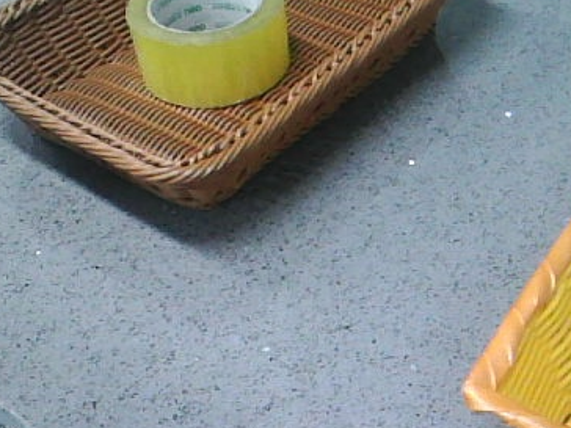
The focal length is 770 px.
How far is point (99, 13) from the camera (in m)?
0.589
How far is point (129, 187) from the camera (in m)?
0.518
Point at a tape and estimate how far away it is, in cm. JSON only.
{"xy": [220, 61], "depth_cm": 51.6}
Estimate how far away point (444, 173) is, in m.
0.507
